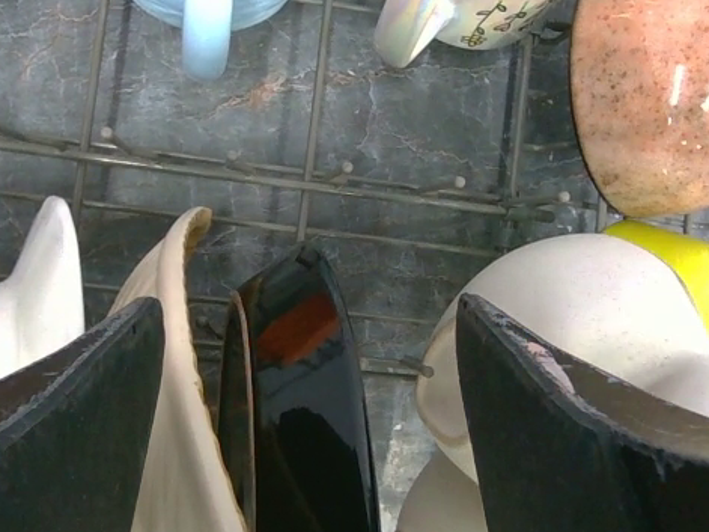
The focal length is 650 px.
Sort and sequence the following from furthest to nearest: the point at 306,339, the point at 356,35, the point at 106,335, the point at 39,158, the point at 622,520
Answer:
1. the point at 356,35
2. the point at 39,158
3. the point at 306,339
4. the point at 106,335
5. the point at 622,520

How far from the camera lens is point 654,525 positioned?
0.217 ft

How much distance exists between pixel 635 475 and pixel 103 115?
32.5 cm

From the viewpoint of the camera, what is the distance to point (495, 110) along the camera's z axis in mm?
376

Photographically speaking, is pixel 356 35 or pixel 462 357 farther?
pixel 356 35

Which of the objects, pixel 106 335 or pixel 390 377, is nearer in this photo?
pixel 106 335

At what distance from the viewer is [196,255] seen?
0.34 metres

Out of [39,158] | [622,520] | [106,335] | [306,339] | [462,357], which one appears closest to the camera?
[622,520]

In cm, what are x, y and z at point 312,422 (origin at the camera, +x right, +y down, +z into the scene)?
(-1.0, 3.6, 15.4)

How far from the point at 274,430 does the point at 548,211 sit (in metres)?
0.27

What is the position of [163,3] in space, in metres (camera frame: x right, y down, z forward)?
(-0.082, -0.113, 0.269)

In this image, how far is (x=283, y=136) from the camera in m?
0.35

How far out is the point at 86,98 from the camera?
12.86 inches

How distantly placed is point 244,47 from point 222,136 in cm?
5.0

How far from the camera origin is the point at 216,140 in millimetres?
345

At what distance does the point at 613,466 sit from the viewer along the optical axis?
0.243 ft

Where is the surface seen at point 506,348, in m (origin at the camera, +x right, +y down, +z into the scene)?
(0.025, 0.014, 0.113)

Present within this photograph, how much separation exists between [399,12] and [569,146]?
0.592 ft

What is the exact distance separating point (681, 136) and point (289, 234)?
0.19 m

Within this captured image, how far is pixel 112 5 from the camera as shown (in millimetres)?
331

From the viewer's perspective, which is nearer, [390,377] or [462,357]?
[462,357]

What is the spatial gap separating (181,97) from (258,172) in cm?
5.7

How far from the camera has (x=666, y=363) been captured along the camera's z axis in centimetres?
17.6
